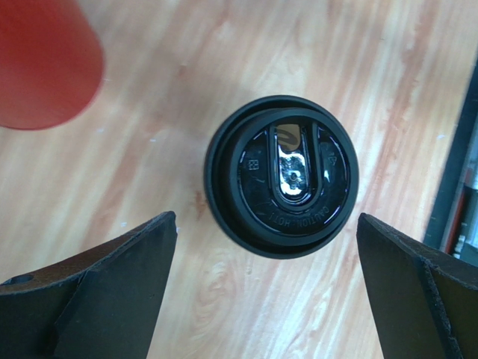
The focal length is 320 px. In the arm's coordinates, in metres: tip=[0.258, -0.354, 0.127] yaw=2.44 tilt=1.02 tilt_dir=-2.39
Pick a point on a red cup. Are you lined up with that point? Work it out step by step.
Red cup: at (25, 56)
Spot straight below the gripper: (262, 222)
Error right in the image ≈ -0.121 m
Error up in the image ≈ 0.081 m
Image right, in the arm's axes = (cos(yaw), sin(yaw)) = (cos(2.44), sin(2.44)) = (-0.764, 0.645)
Image up, in the arm's axes = (-sin(yaw), cos(yaw)) = (-0.645, -0.764)
Move = error right · image right + error up · image up = -0.121 · (-0.764, 0.645) + 0.081 · (-0.645, -0.764) = (0.040, -0.140) m
Goal = tip + move = (0.258, -0.354) + (0.040, -0.140) = (0.298, -0.494) m
Distance to move = √(0.040² + (-0.140)²) = 0.146 m
Lined up (within 0.02 m)? 0.146 ≥ 0.02, so no
